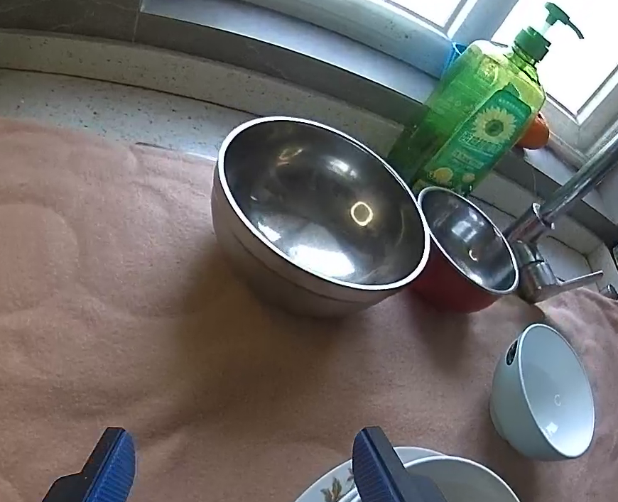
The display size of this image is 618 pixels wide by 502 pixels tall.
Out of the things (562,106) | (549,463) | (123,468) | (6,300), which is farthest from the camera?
(562,106)

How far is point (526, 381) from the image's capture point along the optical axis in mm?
328

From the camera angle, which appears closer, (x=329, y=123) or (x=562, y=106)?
(x=329, y=123)

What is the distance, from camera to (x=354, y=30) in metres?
0.523

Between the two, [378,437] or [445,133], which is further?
[445,133]

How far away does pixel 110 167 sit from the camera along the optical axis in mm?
303

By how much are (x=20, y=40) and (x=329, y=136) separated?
346 millimetres

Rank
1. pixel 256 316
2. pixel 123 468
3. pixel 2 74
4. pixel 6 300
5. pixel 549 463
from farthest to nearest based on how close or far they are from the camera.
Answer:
pixel 2 74, pixel 549 463, pixel 256 316, pixel 6 300, pixel 123 468

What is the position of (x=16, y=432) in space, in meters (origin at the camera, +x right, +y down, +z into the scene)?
(-0.149, 0.089, 0.173)

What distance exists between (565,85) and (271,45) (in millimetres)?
564

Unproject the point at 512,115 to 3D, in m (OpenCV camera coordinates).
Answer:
(0.205, -0.140, 0.390)

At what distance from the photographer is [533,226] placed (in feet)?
1.403

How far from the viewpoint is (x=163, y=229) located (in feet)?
0.944

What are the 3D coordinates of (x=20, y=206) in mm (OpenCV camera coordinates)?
(-192, -37, 249)

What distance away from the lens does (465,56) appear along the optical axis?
1.285ft

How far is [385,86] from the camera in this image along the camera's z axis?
47.6 centimetres

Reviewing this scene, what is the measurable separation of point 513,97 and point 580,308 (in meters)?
0.295

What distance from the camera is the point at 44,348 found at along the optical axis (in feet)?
0.671

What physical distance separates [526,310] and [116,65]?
1.634 feet

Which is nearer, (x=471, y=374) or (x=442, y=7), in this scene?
(x=471, y=374)

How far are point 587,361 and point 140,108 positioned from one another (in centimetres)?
57.7

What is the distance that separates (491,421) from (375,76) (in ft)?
1.250

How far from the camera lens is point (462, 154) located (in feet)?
1.412
